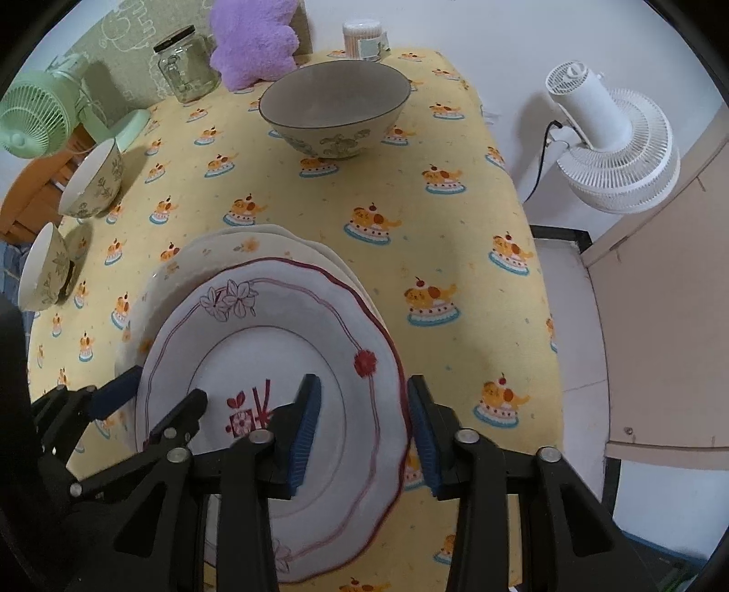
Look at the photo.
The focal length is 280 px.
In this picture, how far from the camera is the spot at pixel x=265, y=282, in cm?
~14.7 cm.
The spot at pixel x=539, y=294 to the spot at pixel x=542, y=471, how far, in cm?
~17.5 cm.
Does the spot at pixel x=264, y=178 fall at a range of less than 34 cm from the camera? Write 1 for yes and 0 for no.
1
